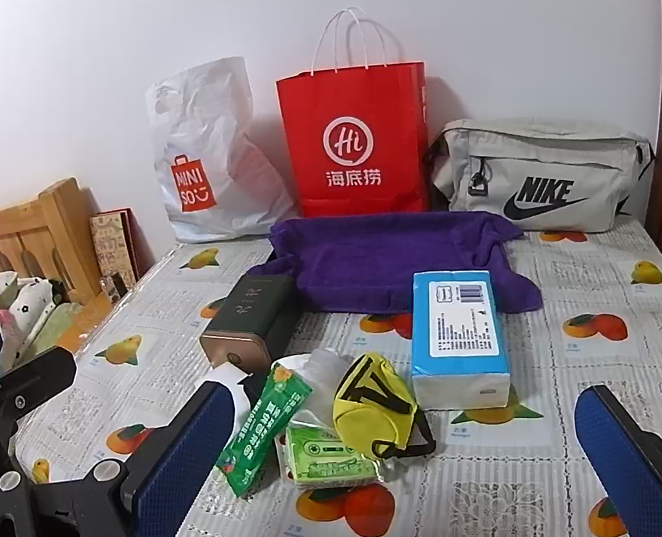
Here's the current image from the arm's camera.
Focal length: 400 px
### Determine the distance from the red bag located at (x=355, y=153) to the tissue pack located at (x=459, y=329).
386 mm

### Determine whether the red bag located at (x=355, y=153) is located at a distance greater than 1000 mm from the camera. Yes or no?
No

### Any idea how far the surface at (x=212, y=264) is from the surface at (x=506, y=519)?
592 mm

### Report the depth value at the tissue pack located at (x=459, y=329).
369 mm

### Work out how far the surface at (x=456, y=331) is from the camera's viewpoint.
370 mm

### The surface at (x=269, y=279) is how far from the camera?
499 mm

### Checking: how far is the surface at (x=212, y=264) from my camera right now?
690 mm

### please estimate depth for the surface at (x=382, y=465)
316 mm

